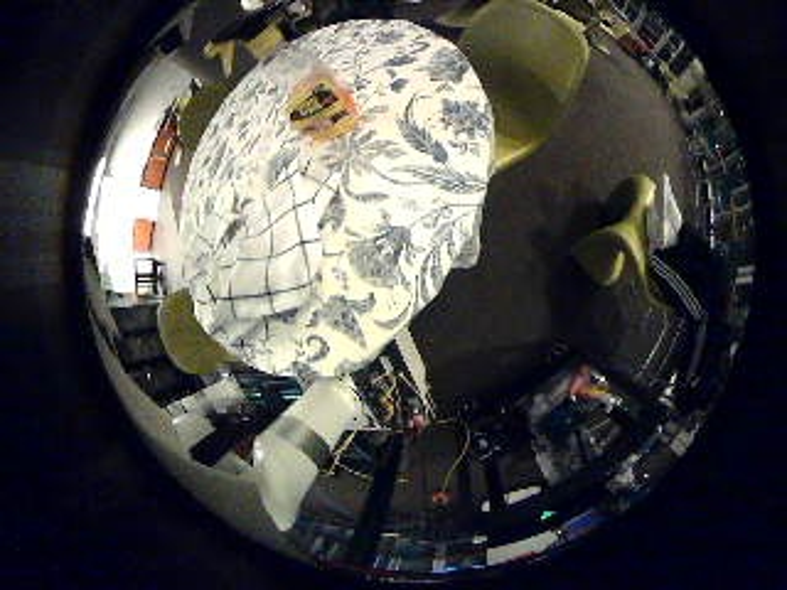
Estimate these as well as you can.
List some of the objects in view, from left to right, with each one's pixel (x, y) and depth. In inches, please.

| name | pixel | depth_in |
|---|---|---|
| white checkered cloth | [306, 261] | 8.4 |
| orange snack bag | [320, 106] | 7.2 |

